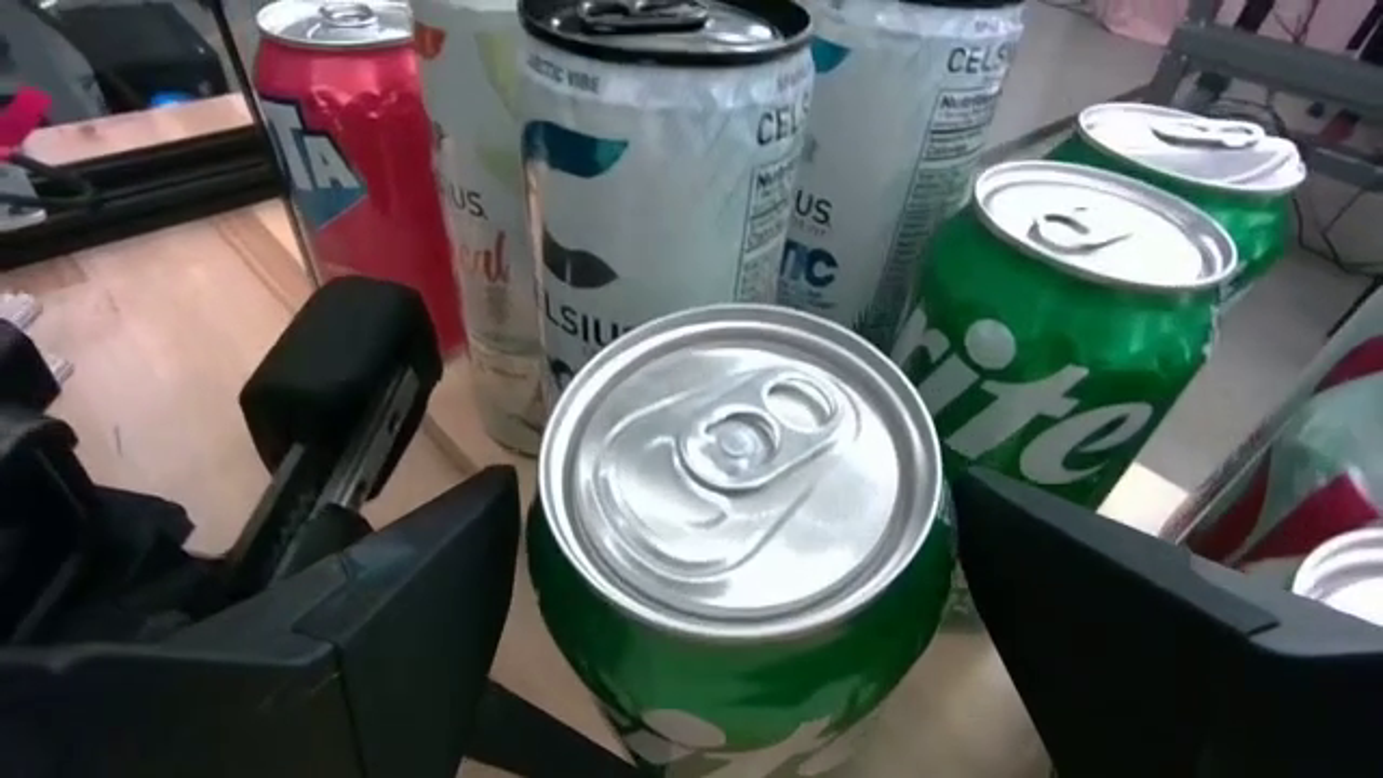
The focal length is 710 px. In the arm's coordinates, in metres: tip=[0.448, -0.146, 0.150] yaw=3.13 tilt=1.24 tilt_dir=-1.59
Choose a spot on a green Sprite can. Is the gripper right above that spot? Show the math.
Green Sprite can: pixel (742, 537)
Going straight down, the gripper lands at: (754, 504)
Error right in the image ≈ -0.005 m
Error up in the image ≈ -0.018 m
Image right, in the arm's axes = (cos(yaw), sin(yaw)) = (cos(3.13), sin(3.13)) = (-1.000, 0.012)
Image up, in the arm's axes = (-sin(yaw), cos(yaw)) = (-0.012, -1.000)
Move = error right × image right + error up × image up = -0.005 × (-1.000, 0.012) + (-0.018) × (-0.012, -1.000) = (0.005, 0.018) m
New position = tip + move = (0.448, -0.146) + (0.005, 0.018) = (0.453, -0.128) m
Distance to move = √(0.005² + 0.018²) = 0.019 m
Lined up (within 0.02 m)? 0.019 < 0.02, so yes
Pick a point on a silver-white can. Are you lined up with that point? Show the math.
Silver-white can: pixel (670, 78)
Going straight down, the gripper lands at: (754, 504)
Error right in the image ≈ -0.016 m
Error up in the image ≈ 0.044 m
Image right, in the arm's axes = (cos(yaw), sin(yaw)) = (cos(3.13), sin(3.13)) = (-1.000, 0.012)
Image up, in the arm's axes = (-sin(yaw), cos(yaw)) = (-0.012, -1.000)
Move = error right × image right + error up × image up = -0.016 × (-1.000, 0.012) + 0.044 × (-0.012, -1.000) = (0.015, -0.044) m
New position = tip + move = (0.448, -0.146) + (0.015, -0.044) = (0.463, -0.190) m
Distance to move = √(0.015² + (-0.044)²) = 0.046 m
Lined up (within 0.02 m)? 0.046 ≥ 0.02, so no
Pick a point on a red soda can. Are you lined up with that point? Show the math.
Red soda can: pixel (338, 87)
Going straight down, the gripper lands at: (754, 504)
Error right in the image ≈ -0.114 m
Error up in the image ≈ 0.140 m
Image right, in the arm's axes = (cos(yaw), sin(yaw)) = (cos(3.13), sin(3.13)) = (-1.000, 0.012)
Image up, in the arm's axes = (-sin(yaw), cos(yaw)) = (-0.012, -1.000)
Move = error right × image right + error up × image up = -0.114 × (-1.000, 0.012) + 0.140 × (-0.012, -1.000) = (0.112, -0.141) m
New position = tip + move = (0.448, -0.146) + (0.112, -0.141) = (0.560, -0.287) m
Distance to move = √(0.112² + (-0.141)²) = 0.180 m
Lined up (within 0.02 m)? 0.180 ≥ 0.02, so no
